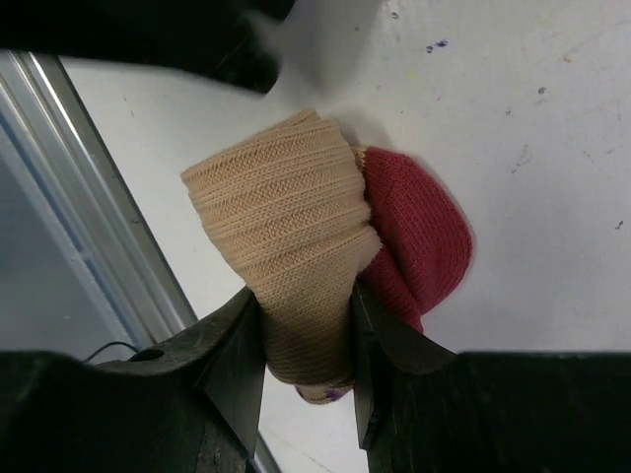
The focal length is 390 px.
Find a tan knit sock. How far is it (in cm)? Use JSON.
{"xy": [281, 206], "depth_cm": 10.8}
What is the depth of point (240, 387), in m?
0.096
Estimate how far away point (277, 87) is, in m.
0.148
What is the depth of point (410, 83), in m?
0.125
